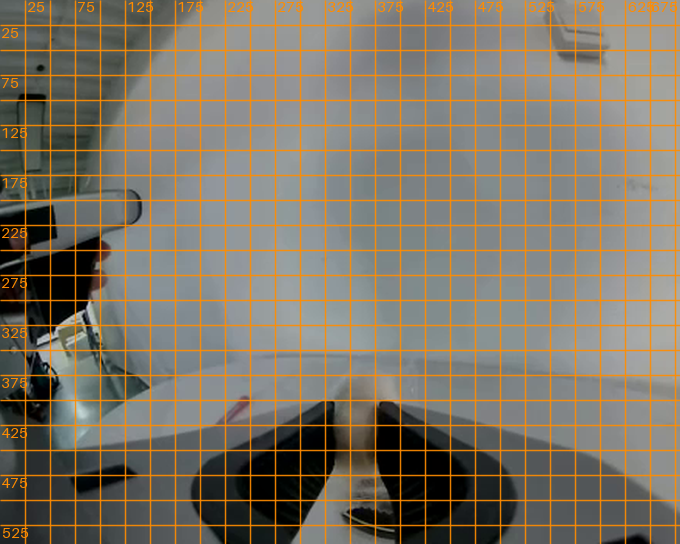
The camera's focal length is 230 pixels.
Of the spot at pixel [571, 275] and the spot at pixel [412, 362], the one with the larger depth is the spot at pixel [412, 362].
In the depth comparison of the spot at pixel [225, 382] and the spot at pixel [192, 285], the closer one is the spot at pixel [225, 382].
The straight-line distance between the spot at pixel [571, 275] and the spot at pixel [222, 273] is 0.82 meters.
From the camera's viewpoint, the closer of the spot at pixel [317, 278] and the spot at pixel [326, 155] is the spot at pixel [326, 155].
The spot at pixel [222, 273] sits 0.67 meters from the camera.
